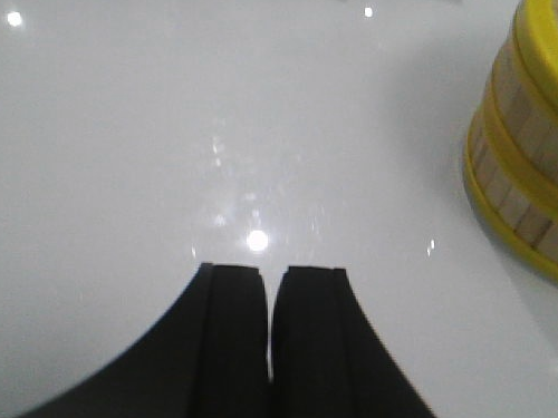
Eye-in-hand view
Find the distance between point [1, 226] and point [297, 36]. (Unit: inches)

12.7 inches

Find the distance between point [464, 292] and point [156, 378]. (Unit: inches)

13.8 inches

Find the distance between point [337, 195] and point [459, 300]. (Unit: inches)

4.7 inches

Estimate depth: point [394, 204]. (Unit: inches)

17.1 inches

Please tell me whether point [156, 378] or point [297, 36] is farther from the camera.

Point [297, 36]

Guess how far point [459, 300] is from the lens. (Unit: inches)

15.3 inches

